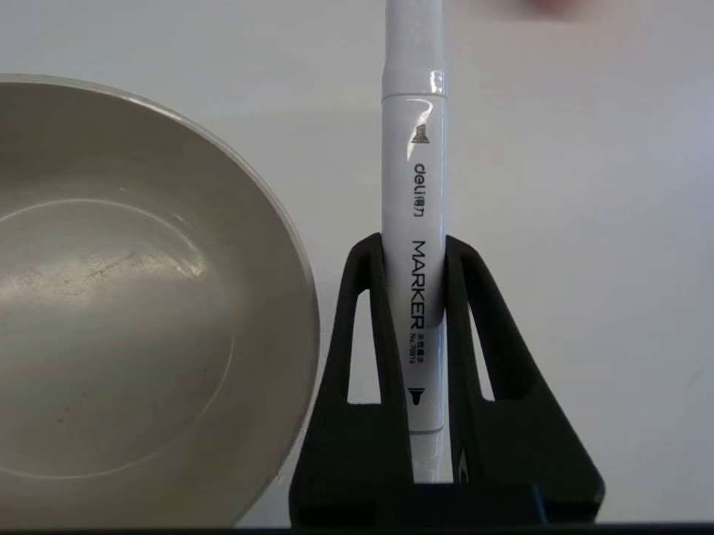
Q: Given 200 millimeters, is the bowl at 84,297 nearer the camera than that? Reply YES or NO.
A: YES.
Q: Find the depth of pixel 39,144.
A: Approx. 122 millimeters.
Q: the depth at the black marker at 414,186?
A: Approx. 113 millimeters.
